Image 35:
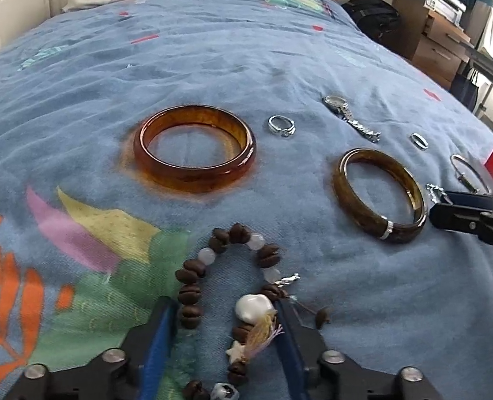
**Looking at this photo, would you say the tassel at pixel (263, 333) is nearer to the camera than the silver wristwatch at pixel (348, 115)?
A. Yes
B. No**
A

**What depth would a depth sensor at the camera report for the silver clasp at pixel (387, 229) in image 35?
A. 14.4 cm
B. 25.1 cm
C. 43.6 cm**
A

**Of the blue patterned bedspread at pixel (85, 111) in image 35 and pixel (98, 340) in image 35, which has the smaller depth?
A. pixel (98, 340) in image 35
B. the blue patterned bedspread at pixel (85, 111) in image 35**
A

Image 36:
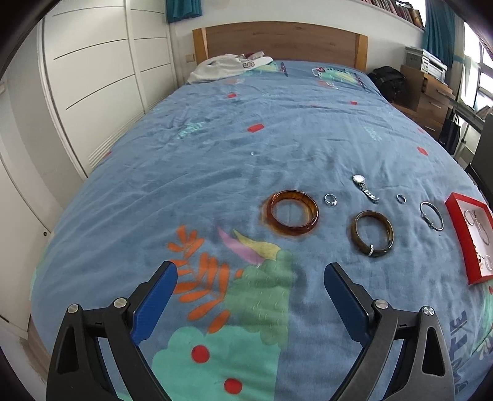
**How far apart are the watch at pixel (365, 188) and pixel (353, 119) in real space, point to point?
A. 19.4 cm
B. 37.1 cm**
B

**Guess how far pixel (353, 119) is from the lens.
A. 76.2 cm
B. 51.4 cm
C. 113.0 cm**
B

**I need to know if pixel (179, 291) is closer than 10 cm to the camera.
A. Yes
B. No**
B

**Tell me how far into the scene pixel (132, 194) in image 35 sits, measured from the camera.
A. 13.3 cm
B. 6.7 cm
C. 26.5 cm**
A

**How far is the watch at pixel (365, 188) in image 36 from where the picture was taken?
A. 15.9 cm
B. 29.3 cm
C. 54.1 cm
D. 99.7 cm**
B

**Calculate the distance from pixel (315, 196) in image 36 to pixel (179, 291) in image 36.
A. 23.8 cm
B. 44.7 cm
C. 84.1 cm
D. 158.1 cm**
A

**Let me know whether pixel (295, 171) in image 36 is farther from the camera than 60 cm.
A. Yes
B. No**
B

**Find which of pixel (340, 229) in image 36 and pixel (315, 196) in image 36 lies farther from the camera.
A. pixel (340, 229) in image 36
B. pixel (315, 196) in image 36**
B

